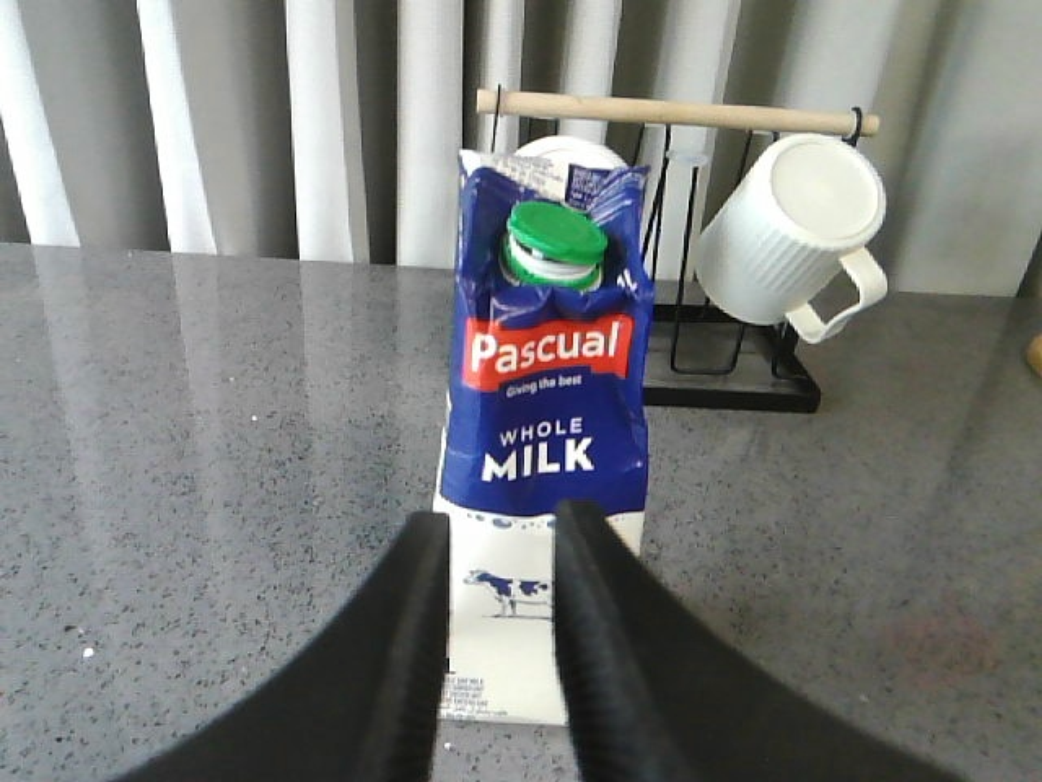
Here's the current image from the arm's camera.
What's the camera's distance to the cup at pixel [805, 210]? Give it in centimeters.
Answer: 43.7 centimeters
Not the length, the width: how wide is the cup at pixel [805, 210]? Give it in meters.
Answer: 0.098 meters
